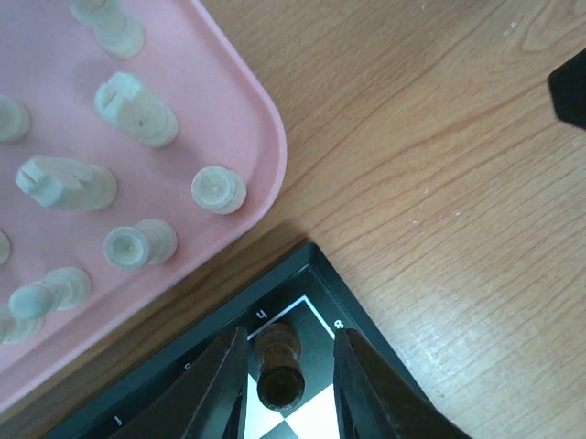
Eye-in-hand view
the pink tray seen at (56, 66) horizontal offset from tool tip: Left 4 in
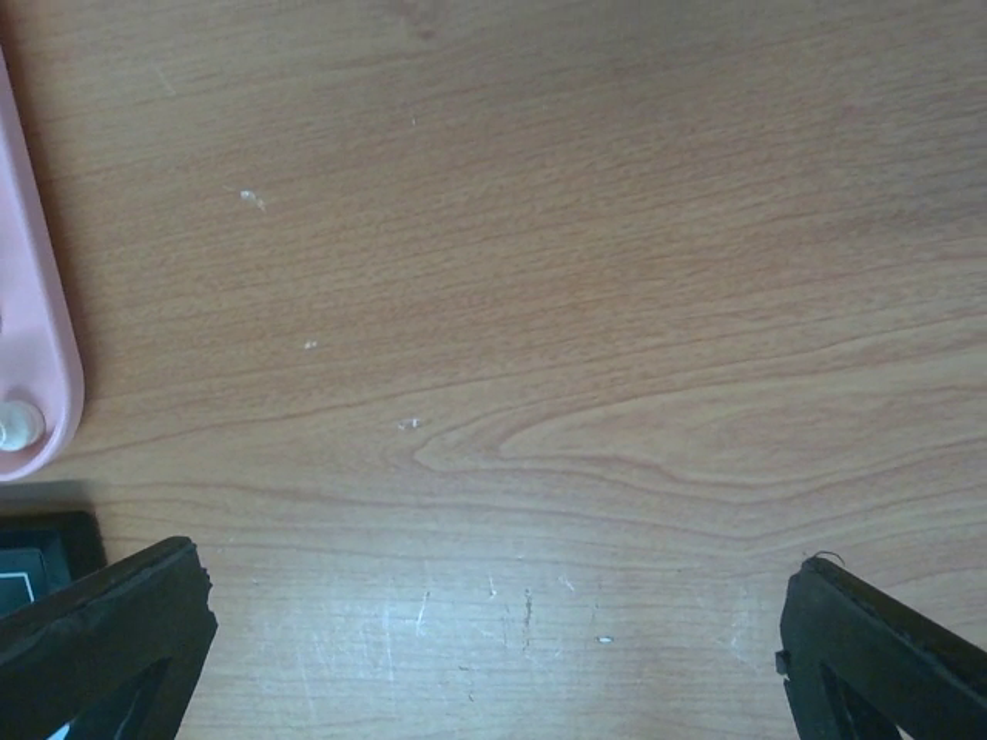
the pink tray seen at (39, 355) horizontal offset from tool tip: Left 6 in
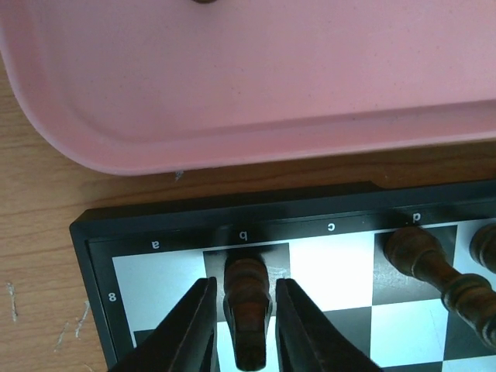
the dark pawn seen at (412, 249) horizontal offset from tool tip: Right 2 in
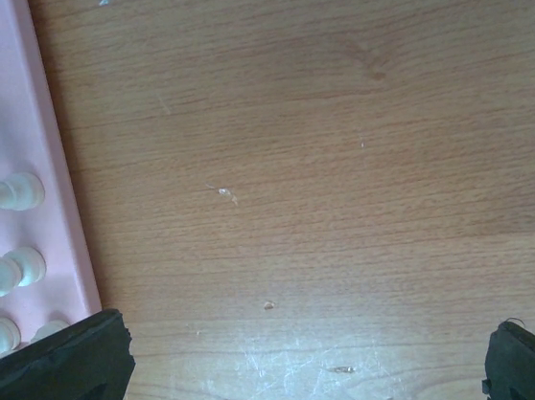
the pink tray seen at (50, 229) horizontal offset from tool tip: Left 5 in
